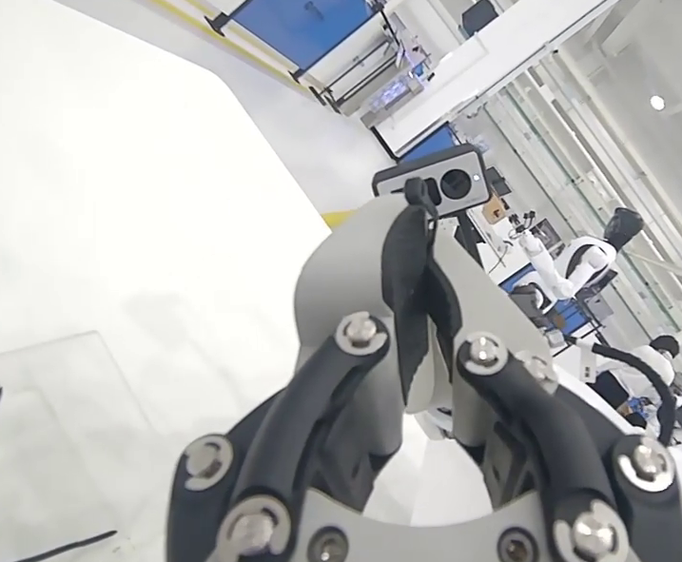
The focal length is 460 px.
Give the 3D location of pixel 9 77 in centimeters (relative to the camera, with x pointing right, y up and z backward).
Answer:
(-23.5, 14.4, -34.0)

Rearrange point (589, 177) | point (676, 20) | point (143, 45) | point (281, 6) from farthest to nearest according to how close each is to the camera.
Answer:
1. point (589, 177)
2. point (676, 20)
3. point (281, 6)
4. point (143, 45)

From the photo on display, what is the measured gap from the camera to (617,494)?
67 mm

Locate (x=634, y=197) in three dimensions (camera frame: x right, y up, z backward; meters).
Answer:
(3.643, 1.015, -5.075)

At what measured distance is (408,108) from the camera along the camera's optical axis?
4.890m

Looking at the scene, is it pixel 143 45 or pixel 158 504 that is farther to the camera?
pixel 143 45

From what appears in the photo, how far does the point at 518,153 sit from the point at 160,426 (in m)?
6.161

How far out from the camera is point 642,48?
13.918 feet

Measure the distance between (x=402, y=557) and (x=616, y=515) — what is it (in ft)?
0.099

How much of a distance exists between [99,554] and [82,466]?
39mm

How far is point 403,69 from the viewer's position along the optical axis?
498.9 centimetres

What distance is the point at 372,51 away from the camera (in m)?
4.734

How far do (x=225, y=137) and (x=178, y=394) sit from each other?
0.393 m

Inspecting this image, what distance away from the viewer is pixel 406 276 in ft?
0.369

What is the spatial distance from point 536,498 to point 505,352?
0.026m

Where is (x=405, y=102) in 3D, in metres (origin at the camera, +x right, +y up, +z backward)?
(0.737, 2.087, -5.094)

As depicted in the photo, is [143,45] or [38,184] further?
[143,45]

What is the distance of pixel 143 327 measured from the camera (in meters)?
0.316

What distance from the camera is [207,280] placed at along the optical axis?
40.1 cm

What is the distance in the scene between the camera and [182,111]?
54.1 cm

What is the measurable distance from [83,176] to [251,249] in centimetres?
17.3

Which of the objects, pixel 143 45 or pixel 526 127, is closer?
pixel 143 45

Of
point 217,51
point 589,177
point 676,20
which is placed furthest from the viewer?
point 589,177
